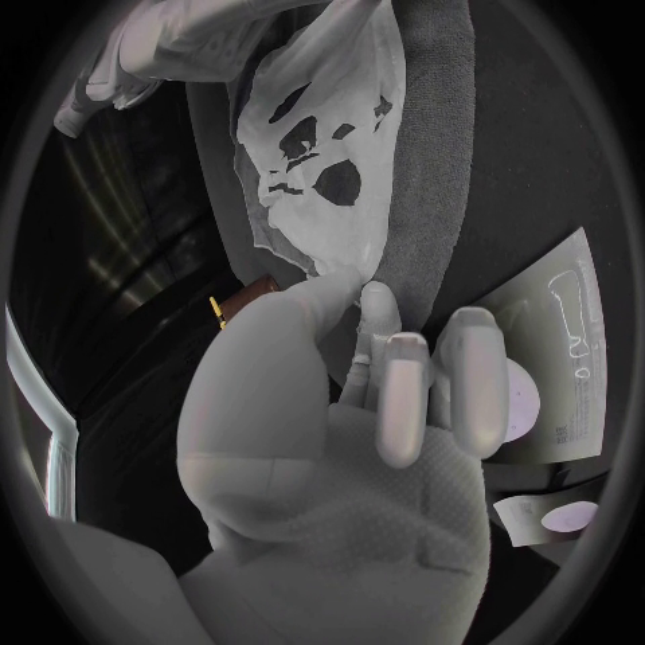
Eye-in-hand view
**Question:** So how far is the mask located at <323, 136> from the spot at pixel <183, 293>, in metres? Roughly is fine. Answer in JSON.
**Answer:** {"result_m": 1.30}

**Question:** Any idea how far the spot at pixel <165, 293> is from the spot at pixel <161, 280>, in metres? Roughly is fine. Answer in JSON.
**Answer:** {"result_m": 0.09}

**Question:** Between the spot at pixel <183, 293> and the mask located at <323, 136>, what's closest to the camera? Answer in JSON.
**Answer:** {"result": "mask located at <323, 136>"}

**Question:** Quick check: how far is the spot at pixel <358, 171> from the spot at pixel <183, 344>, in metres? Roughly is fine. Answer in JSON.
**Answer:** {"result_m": 1.25}

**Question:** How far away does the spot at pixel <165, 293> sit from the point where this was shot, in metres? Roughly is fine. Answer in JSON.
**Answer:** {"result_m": 0.92}

